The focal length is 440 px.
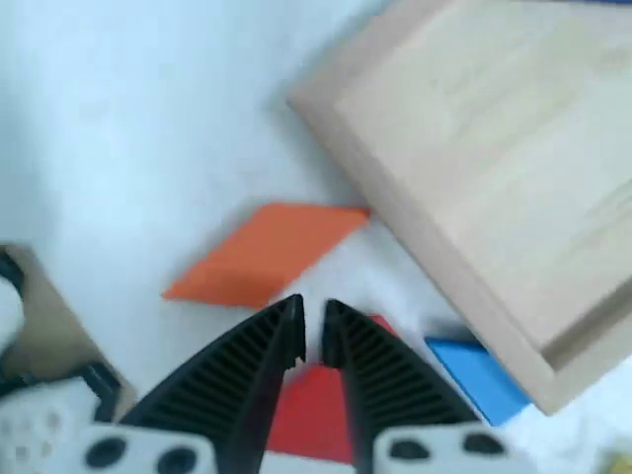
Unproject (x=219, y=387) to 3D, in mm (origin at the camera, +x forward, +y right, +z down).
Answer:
(92, -22, 31)

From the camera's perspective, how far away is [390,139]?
149mm

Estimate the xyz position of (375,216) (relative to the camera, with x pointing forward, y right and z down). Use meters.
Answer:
(0.151, 0.017, -0.007)

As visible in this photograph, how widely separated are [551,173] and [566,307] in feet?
0.146

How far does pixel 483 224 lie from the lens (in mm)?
148

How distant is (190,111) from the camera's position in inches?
6.08

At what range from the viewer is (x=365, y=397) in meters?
0.089

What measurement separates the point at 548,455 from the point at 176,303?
13.9 cm

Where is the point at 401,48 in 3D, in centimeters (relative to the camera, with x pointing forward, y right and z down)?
(14.7, 2.4, -6.2)

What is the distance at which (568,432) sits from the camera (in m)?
0.150

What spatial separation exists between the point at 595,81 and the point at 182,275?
152mm

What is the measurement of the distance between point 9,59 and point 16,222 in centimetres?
5.9

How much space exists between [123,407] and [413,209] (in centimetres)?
12.7

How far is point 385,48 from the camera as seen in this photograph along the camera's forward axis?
14.7 cm

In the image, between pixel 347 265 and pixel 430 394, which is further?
pixel 347 265

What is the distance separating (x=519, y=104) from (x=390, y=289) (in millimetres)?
74

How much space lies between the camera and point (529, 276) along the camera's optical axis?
0.148 meters

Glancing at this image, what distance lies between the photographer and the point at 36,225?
16.3cm

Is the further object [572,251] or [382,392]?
[572,251]

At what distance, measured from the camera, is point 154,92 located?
6.11 inches
